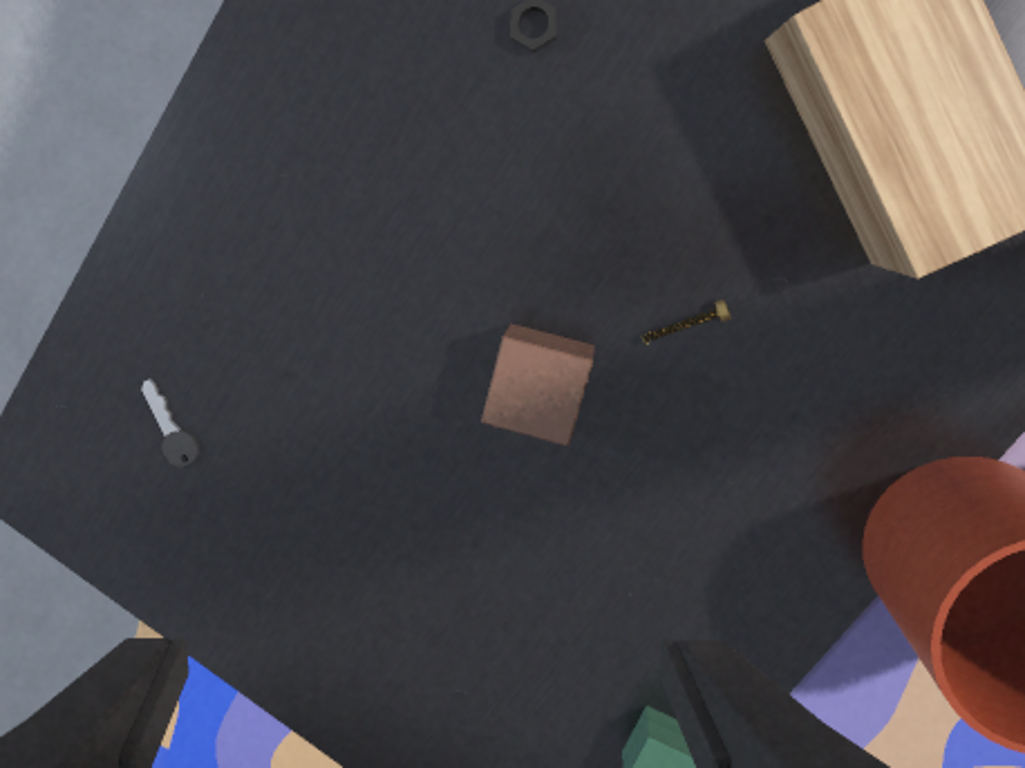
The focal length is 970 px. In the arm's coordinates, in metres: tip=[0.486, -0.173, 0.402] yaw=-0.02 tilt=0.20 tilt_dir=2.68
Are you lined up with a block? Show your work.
Block: pixel (538, 384)
Going straight down, the gripper lands at: (549, 328)
Gap right in the picture ≈ -0.003 m
Gap up in the picture ≈ -0.018 m
Picture right, in the arm's axes = (cos(yaw), sin(yaw)) = (cos(-0.02), sin(-0.02)) = (1.000, -0.020)
Picture up, in the arm's axes = (-sin(yaw), cos(yaw)) = (0.020, 1.000)
Move = gap right × picture right + gap up × picture up = -0.003 × (1.000, -0.020) + (-0.018) × (0.020, 1.000) = (-0.003, -0.018) m
New position = tip + move = (0.486, -0.173) + (-0.003, -0.018) = (0.483, -0.191) m
Length of the move = √((-0.003)² + (-0.018)²) = 0.018 m
Lined up (within 0.02 m)? 0.018 < 0.02, so yes
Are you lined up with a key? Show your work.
Key: pixel (173, 433)
Going straight down, the gripper lands at: (549, 328)
Gap right in the picture ≈ -0.187 m
Gap up in the picture ≈ -0.058 m
Picture right, in the arm's axes = (cos(yaw), sin(yaw)) = (cos(-0.02), sin(-0.02)) = (1.000, -0.020)
Picture up, in the arm's axes = (-sin(yaw), cos(yaw)) = (0.020, 1.000)
Move = gap right × picture right + gap up × picture up = -0.187 × (1.000, -0.020) + (-0.058) × (0.020, 1.000) = (-0.188, -0.054) m
New position = tip + move = (0.486, -0.173) + (-0.188, -0.054) = (0.298, -0.227) m
Length of the move = √((-0.188)² + (-0.054)²) = 0.196 m
Lined up (within 0.02 m)? 0.196 ≥ 0.02, so no
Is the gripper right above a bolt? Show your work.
Bolt: pixel (685, 323)
Going straight down, the gripper lands at: (549, 328)
Gap right in the picture ≈ 0.059 m
Gap up in the picture ≈ 0.004 m
Picture right, in the arm's axes = (cos(yaw), sin(yaw)) = (cos(-0.02), sin(-0.02)) = (1.000, -0.020)
Picture up, in the arm's axes = (-sin(yaw), cos(yaw)) = (0.020, 1.000)
Move = gap right × picture right + gap up × picture up = 0.059 × (1.000, -0.020) + 0.004 × (0.020, 1.000) = (0.059, 0.003) m
New position = tip + move = (0.486, -0.173) + (0.059, 0.003) = (0.545, -0.170) m
Length of the move = √(0.059² + 0.003²) = 0.059 m
Lined up (within 0.02 m)? 0.059 ≥ 0.02, so no
